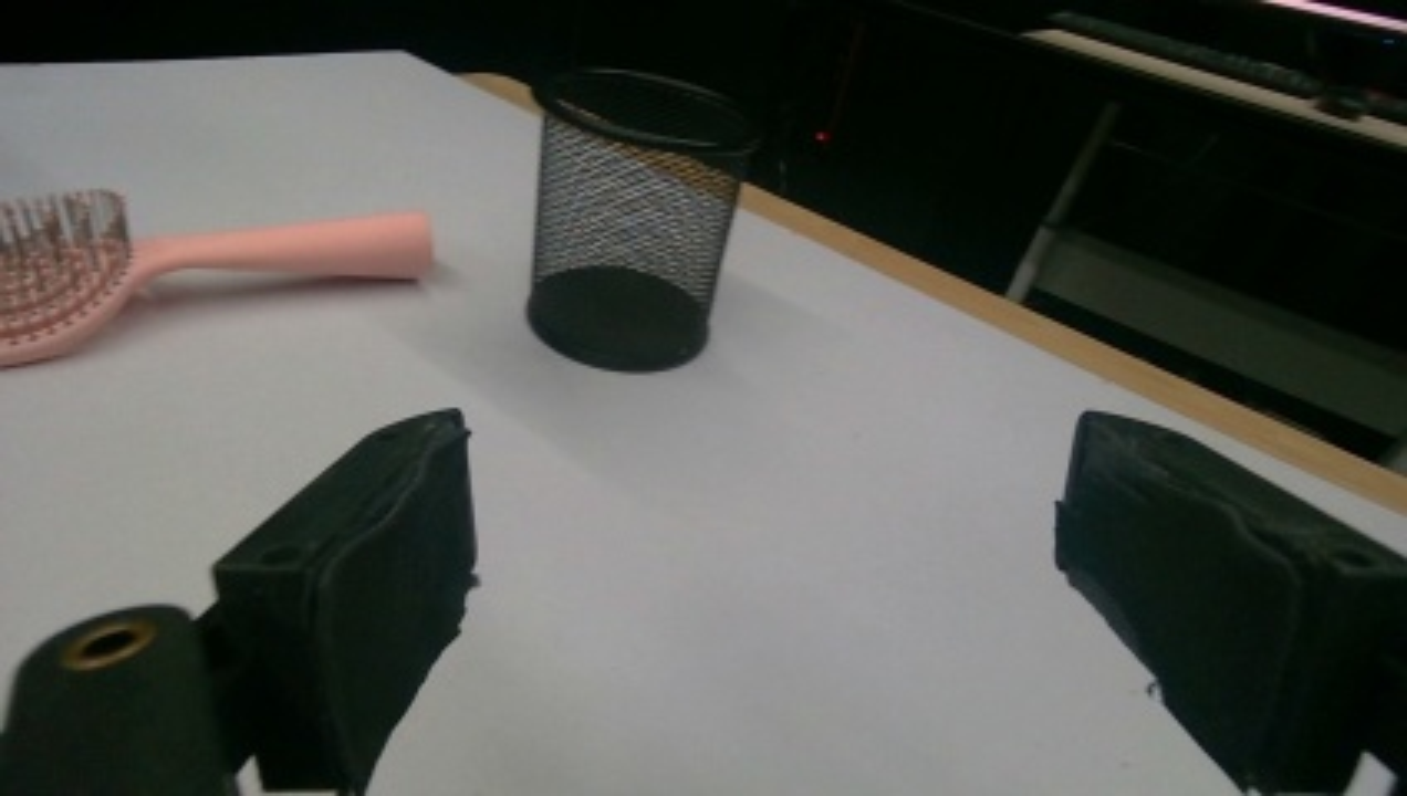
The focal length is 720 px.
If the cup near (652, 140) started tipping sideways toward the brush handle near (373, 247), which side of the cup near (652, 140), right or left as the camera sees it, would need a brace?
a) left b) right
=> a
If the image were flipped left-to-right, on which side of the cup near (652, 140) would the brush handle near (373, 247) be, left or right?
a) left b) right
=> b
